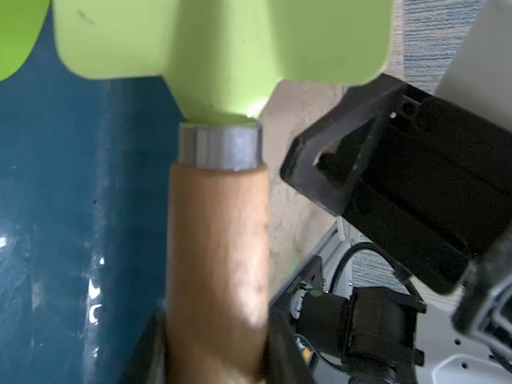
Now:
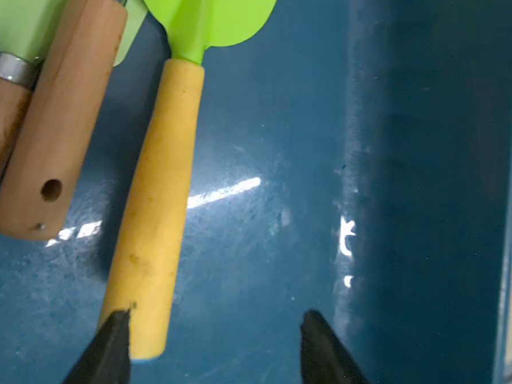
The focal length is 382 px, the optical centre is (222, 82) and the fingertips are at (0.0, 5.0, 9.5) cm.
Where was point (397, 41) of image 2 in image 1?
[138, 88]
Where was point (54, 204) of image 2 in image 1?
out of view
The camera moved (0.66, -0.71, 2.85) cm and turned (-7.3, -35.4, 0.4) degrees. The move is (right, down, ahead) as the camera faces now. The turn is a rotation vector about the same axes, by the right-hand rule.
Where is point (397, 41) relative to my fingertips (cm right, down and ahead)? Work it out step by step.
Match in image 1: (138, 88)
Lens distortion: small, but non-square pixels can throw off triangulation
Depth by eye ≈ 19.5 cm
Right of the camera = (x - centre x) · depth / focal length = (397 - 222) · 19.5 / 382 = 8.9 cm
Down from the camera = (y - centre y) · depth / focal length = (41 - 82) · 19.5 / 382 = -2.1 cm
Offset = (right, down, depth) - fingertips = (8.9, -2.1, 19.5) - (0.0, 5.0, 9.5) = (8.9, -7.1, 10.0) cm
Between the fingers? no
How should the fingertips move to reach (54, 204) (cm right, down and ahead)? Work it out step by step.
Match in image 1: out of view, so can't triangulate
Depth by eye ≈ 12.5 cm
Right of the camera ≈ -5.5 cm
Down from the camera ≈ 3.8 cm
Offset = (right, down, depth) - fingertips = (-5.5, 3.8, 12.5) - (0.0, 5.0, 9.5) = (-5.5, -1.2, 3.0) cm
Between the fingers? no
